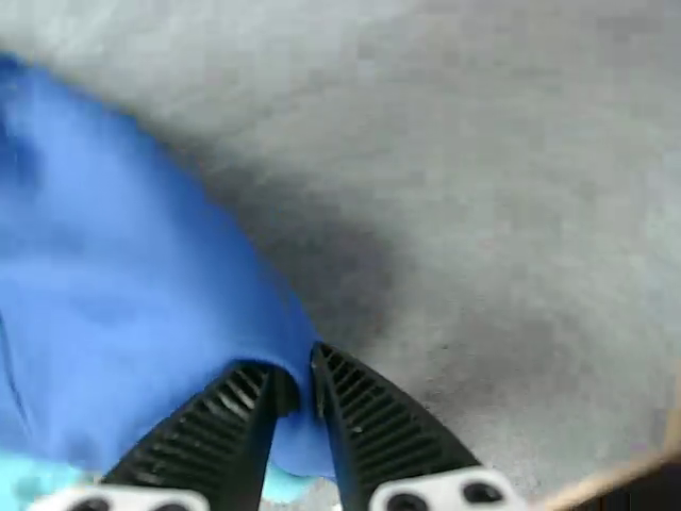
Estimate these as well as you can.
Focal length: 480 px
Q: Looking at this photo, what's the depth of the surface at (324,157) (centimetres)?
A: 25.9
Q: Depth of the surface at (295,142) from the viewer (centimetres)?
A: 26.0
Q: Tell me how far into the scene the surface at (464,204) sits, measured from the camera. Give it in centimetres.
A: 25.5
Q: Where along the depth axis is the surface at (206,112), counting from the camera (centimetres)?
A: 26.2
